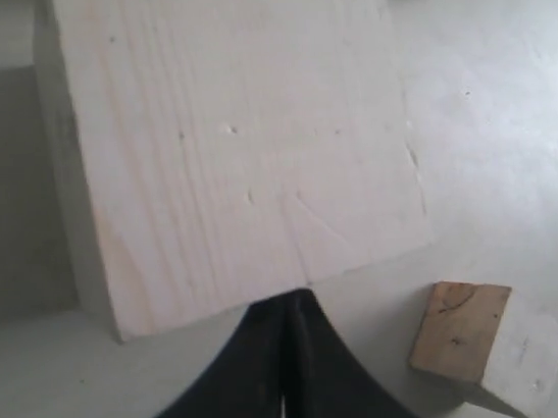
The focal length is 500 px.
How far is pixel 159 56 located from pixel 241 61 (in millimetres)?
17

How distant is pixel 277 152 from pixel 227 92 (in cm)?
1.6

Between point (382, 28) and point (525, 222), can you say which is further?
point (525, 222)

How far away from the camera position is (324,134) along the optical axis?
4.48 inches

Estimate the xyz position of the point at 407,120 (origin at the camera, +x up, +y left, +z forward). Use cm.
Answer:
(2.2, -3.3, 12.6)

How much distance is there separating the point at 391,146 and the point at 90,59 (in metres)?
0.070

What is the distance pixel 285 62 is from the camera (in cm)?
11.1

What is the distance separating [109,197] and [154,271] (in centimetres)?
1.6

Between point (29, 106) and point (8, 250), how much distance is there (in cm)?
4.5

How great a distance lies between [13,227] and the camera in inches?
6.05

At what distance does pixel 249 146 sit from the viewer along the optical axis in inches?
4.12

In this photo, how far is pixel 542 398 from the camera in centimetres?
19.6

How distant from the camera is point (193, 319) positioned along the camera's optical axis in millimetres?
96

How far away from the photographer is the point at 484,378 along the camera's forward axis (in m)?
0.183

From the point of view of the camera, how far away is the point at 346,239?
4.47 inches

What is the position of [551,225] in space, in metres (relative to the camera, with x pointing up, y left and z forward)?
(-0.009, -0.144, 0.267)

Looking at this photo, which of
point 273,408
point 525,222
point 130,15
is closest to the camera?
point 273,408

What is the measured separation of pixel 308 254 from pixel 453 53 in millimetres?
181

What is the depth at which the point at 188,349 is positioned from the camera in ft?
0.570

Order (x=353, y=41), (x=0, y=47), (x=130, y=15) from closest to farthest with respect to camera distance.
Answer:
(x=130, y=15)
(x=353, y=41)
(x=0, y=47)

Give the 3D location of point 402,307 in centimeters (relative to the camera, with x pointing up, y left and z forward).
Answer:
(-4.2, -5.3, 21.7)

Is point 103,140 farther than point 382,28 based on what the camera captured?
No

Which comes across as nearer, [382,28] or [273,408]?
[273,408]
